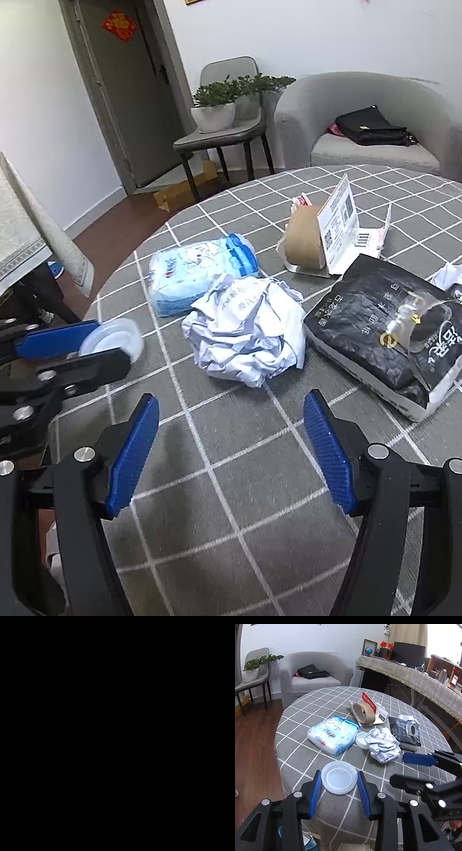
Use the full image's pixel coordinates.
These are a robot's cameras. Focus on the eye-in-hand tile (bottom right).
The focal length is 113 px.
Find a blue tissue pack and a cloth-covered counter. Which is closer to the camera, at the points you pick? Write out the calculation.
Blue tissue pack: at (333, 733), depth ≈ 16.0 cm
Cloth-covered counter: at (422, 678), depth ≈ 61.0 cm
Compare the depths: 16.0 < 61.0
Closer to the camera: blue tissue pack
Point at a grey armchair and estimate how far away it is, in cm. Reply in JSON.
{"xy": [315, 684], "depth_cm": 90.9}
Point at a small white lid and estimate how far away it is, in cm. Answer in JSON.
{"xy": [361, 740], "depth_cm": 17.6}
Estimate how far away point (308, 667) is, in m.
1.073
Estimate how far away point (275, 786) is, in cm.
58.5
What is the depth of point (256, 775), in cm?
59.8
